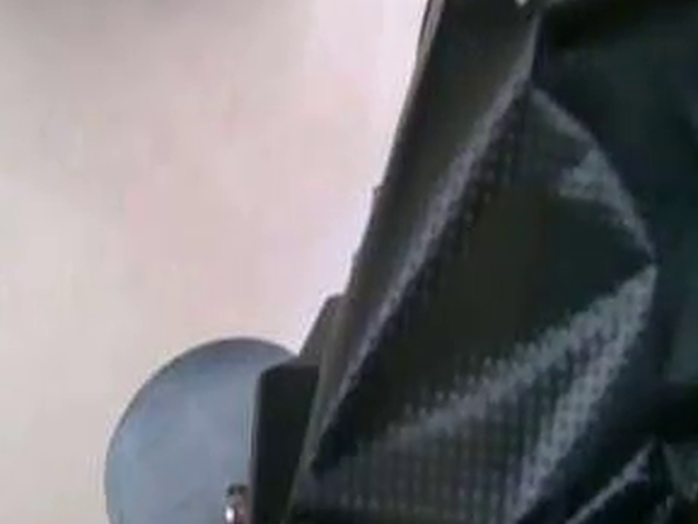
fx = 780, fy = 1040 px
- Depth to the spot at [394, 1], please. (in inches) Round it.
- Estimated at 17 in.
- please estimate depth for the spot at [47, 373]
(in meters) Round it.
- It's about 0.42 m away.
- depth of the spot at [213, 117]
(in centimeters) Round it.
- It's 41 cm away.
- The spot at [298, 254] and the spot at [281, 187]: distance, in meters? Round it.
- 0.04 m or so.
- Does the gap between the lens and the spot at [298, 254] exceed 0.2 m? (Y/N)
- Y.
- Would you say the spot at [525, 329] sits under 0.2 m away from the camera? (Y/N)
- Y.
